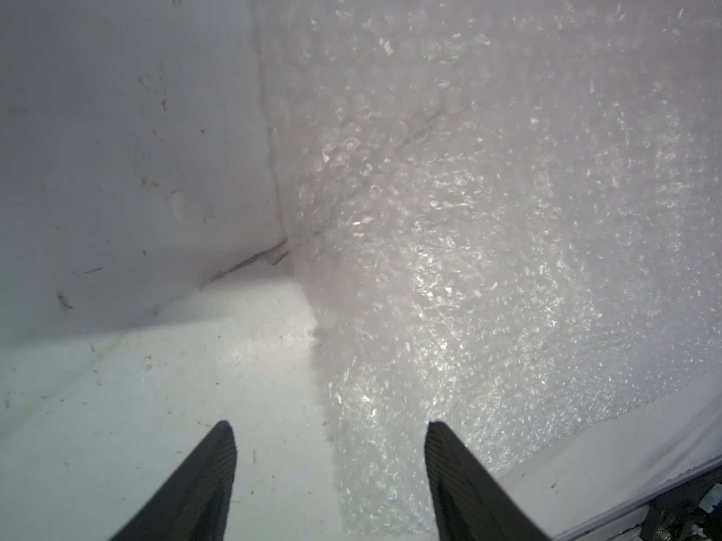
how far to strafe and how far to raise or lower to aim at the bubble wrap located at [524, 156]
A. 3.6 inches to the right and 2.6 inches up B. 3.6 inches to the left and 2.6 inches up C. 3.6 inches to the right and 2.6 inches down D. 3.6 inches to the left and 2.6 inches down
A

Along the approach vector, what's the offset from the TCP to the bubble wrap?
A. 2.4 inches B. 1.5 inches C. 3.7 inches
C

